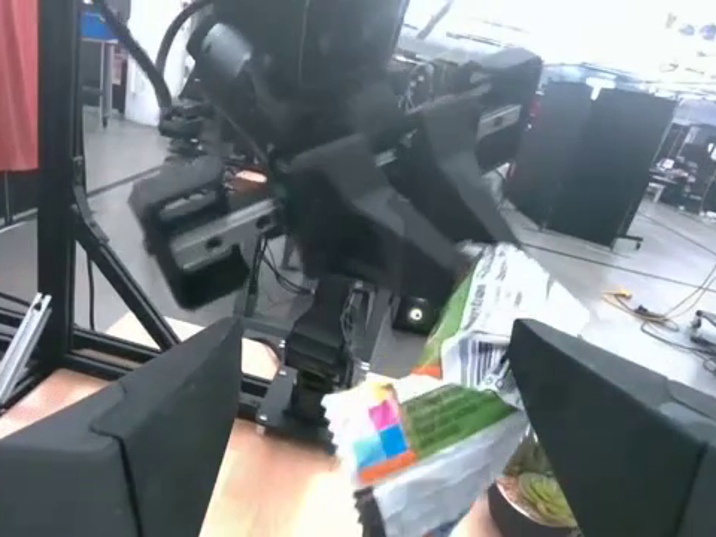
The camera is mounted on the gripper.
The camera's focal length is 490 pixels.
Query: What is the distance between the camera and the surface at (x=628, y=302)?
Result: 4.01 meters from the camera.
Query: How far away does the surface at (x=537, y=495) sit from the point where this was shot?
Result: Approximately 0.55 meters.
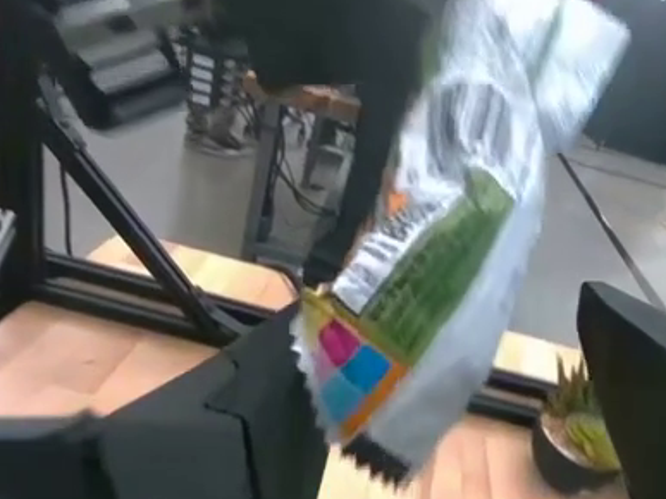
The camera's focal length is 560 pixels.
Query: What is the distance between the camera and the surface at (x=506, y=226)?
Result: 0.08 meters from the camera.
Query: How far away does the surface at (x=98, y=238) sit from the point where this was shot?
Result: Approximately 0.80 meters.
